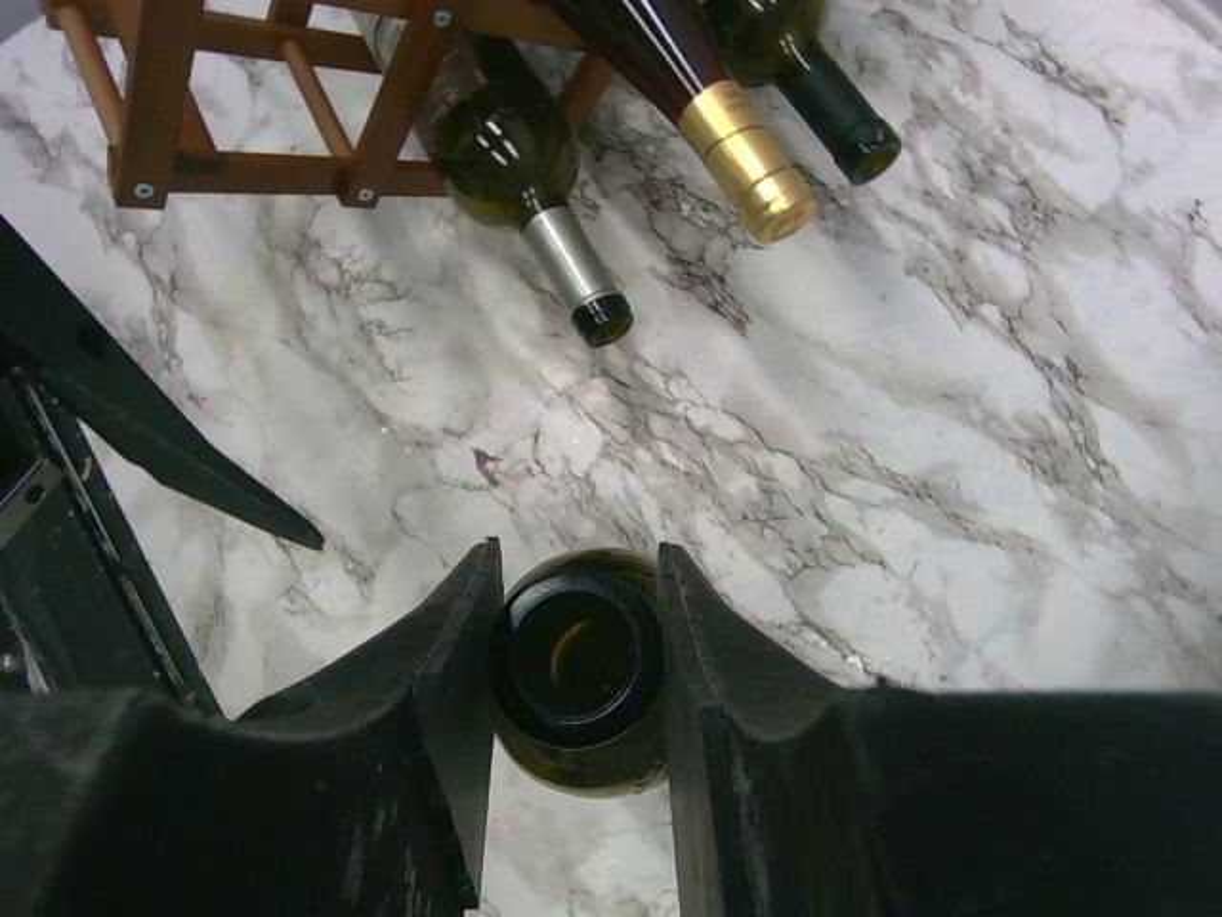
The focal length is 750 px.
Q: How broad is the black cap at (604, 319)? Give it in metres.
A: 0.027 m
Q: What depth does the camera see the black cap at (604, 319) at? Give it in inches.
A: 14.0 in
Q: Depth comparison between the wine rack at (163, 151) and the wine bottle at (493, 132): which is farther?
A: the wine bottle
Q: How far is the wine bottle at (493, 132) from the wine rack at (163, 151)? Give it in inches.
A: 5.8 in
